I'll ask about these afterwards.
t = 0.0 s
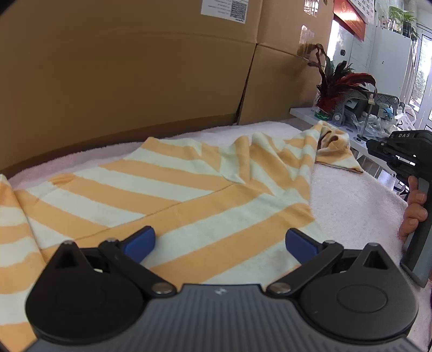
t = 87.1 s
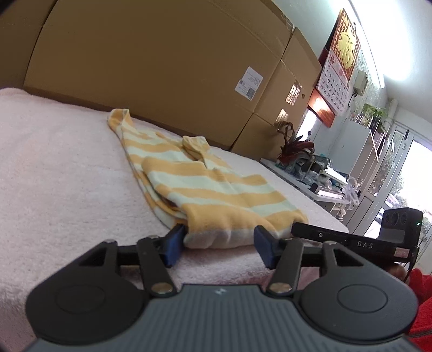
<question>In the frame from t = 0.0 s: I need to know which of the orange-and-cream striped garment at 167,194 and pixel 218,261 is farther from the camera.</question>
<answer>the orange-and-cream striped garment at 167,194</answer>
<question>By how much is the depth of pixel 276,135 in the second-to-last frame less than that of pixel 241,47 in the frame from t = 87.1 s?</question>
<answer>15.5cm</answer>
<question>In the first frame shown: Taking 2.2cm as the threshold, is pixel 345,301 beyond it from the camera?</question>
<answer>yes</answer>
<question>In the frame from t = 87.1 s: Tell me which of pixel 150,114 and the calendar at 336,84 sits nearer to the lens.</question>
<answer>pixel 150,114</answer>
